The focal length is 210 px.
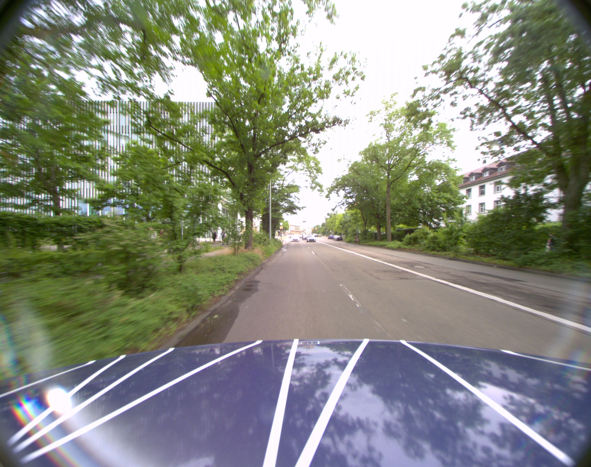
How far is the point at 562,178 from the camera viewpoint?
30.9 ft

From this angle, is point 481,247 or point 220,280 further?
point 481,247

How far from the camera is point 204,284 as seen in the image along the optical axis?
5.10 m

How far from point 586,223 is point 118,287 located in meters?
15.3

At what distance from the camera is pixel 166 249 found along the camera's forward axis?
5.65 m

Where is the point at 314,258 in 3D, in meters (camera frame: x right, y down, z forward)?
(1.10, 1.44, 13.01)

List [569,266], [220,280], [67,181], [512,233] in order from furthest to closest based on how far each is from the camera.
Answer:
[67,181] → [512,233] → [569,266] → [220,280]

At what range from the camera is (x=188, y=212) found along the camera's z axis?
681 cm

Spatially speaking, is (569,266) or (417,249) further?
(417,249)

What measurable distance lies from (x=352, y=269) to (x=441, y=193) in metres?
26.5

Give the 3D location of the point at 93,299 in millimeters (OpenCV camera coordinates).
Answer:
(-3031, 951, 3103)

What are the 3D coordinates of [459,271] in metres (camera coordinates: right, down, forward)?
(6.92, 1.50, 8.80)

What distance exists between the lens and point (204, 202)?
6.08 m

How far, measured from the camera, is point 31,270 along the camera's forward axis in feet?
18.1

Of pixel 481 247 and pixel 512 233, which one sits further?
pixel 481 247

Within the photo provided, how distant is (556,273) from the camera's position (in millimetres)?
8364

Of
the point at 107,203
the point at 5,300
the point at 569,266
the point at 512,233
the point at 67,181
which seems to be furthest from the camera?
the point at 107,203

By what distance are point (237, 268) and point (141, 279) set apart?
3533 millimetres

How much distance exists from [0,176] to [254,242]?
1479cm

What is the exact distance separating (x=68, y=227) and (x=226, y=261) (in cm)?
796

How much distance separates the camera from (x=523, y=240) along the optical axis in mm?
11051

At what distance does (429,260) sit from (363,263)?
15.3ft

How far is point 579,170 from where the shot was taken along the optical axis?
8.77m
